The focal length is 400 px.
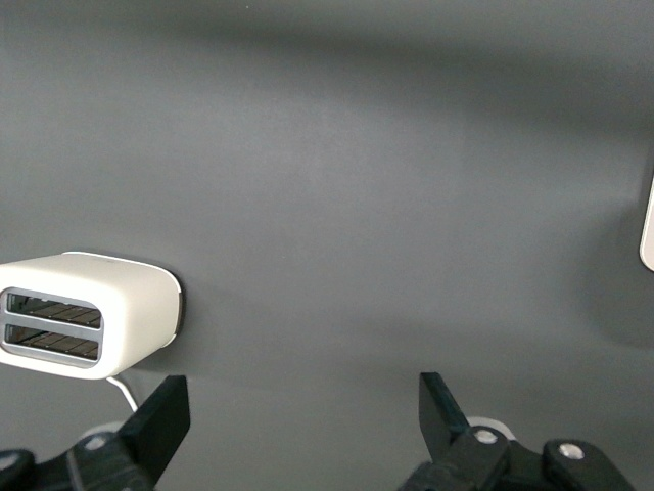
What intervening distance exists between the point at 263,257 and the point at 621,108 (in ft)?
1.860

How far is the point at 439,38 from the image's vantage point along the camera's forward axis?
0.573 metres

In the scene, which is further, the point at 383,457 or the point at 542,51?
the point at 383,457

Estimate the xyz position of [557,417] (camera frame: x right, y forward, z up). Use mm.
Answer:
(352, 608, -260)

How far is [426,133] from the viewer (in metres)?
0.587

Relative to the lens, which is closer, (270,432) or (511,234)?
(511,234)

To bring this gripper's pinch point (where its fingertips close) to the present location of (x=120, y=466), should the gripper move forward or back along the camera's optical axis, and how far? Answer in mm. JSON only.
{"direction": "back", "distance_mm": 69}

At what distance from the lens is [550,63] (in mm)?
561

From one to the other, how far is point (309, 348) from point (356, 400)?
114 millimetres

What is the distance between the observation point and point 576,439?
0.608 meters

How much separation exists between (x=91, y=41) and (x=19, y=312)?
0.429 meters

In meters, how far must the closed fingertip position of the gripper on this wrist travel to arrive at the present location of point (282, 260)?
0.471

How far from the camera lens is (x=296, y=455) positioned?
0.658 metres

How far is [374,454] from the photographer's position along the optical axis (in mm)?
644

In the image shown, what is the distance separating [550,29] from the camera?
0.556 m

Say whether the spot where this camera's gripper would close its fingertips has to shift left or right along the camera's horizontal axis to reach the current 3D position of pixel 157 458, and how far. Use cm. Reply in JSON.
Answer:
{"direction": "left", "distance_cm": 4.5}

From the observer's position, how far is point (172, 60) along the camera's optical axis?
615 mm

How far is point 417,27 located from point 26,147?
25.92 inches

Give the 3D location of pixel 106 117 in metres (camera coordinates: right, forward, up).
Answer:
(-0.361, 0.635, 0.214)

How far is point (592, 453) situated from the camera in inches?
3.77

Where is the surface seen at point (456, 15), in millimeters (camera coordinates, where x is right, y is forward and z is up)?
(182, 567, 338)

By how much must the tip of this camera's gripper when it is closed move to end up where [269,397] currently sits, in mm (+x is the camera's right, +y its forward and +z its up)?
(-90, 489, -181)

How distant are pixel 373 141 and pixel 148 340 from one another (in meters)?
0.435

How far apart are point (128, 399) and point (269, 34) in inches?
25.12

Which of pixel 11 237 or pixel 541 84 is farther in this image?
pixel 11 237
